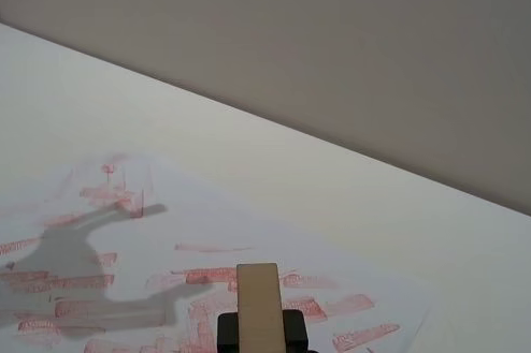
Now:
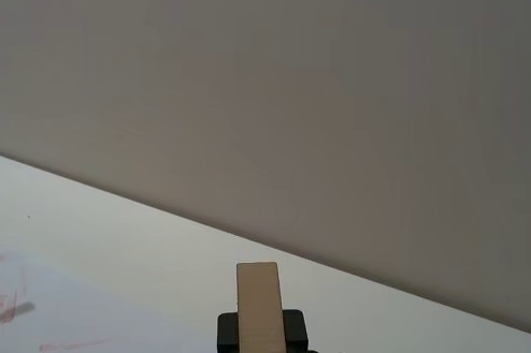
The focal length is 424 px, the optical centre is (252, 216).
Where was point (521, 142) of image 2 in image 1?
out of view
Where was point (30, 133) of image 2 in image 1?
[146, 36]
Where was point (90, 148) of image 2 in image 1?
[212, 53]
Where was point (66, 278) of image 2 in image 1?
[193, 182]
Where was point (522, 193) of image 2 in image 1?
out of view
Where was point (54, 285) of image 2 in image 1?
[182, 188]
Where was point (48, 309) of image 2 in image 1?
[179, 210]
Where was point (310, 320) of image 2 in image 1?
[477, 255]
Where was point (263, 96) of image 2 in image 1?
out of view
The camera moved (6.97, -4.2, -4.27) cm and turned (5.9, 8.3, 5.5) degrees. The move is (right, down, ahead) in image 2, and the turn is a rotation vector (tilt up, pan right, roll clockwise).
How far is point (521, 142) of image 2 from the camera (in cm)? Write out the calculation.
Same point in image 1: out of view, so can't triangulate
Depth: about 32.6 cm
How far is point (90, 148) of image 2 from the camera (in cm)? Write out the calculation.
Same point in image 1: (212, 53)
Lens distortion: small
Corrected for the turn = (212, 53) rotated by (-5.9, -8.3, -5.5) degrees = (138, 105)
Disparity in x = 138 - 90 = 48 px
Pixels from centre = 138 - 252 = -114 px
Depth = (focal length * move right - pixels from centre * move ahead) / disparity = (424 * 6.97 - (-114) * (-4.27)) / 48 = (2955.28 - 486.78) / 48 = 2468.5 / 48 = 51.4 cm
